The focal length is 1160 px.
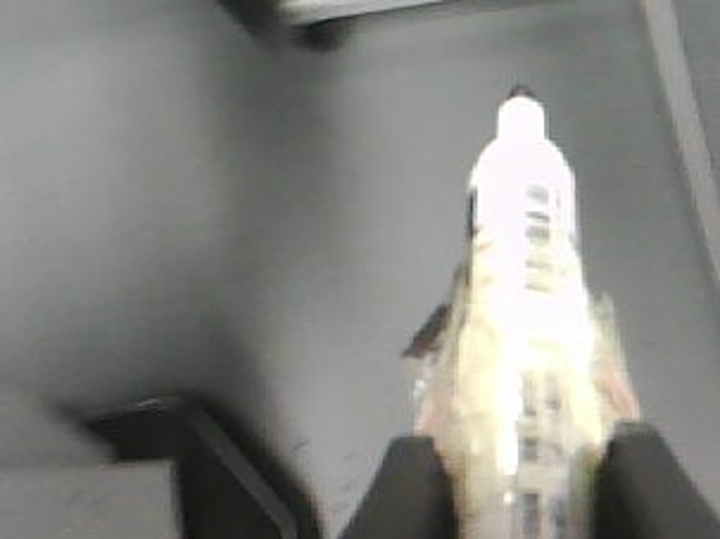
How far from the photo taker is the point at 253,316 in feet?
3.94

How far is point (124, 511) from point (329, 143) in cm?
49.9

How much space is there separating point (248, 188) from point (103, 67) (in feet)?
0.70

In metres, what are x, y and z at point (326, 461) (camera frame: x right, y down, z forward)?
(-0.030, 0.183, 1.144)

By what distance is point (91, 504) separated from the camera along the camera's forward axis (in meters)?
0.82

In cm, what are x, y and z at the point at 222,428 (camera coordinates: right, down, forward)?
(-12.0, 14.1, 107.7)

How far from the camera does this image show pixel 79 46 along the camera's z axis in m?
1.31

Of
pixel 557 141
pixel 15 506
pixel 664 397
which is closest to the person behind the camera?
pixel 15 506

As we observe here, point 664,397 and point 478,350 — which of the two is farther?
point 664,397

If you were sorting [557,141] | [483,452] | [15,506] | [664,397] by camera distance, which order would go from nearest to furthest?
[483,452]
[15,506]
[664,397]
[557,141]

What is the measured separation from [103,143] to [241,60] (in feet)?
0.55

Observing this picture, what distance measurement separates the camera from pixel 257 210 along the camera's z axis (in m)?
1.23

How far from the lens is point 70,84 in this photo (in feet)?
4.25

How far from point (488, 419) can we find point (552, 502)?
1.2 cm

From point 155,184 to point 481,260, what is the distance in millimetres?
1142

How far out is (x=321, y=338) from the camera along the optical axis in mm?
1184

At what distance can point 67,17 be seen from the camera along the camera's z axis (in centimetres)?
131.7

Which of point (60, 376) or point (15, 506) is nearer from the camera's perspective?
point (15, 506)

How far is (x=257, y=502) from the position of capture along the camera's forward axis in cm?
104.2

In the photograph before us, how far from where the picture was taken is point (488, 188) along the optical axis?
0.15m

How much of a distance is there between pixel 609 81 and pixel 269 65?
367mm

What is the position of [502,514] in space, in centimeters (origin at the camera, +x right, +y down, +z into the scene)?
(1.3, 2.2, 10.6)

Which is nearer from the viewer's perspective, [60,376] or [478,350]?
[478,350]
